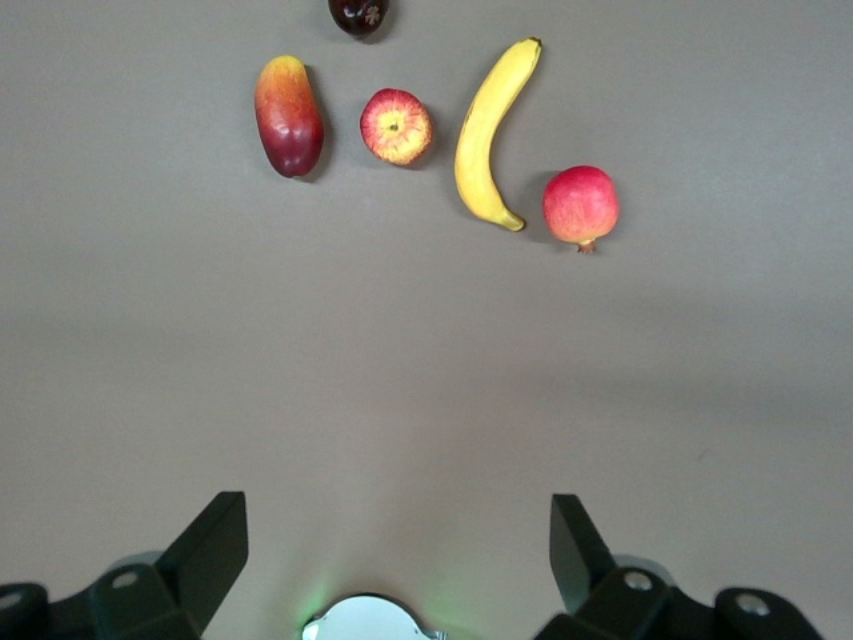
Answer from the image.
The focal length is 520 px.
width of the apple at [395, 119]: 7.3 centimetres
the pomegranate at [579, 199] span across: 7.9 centimetres
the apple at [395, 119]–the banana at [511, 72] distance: 12.6 centimetres
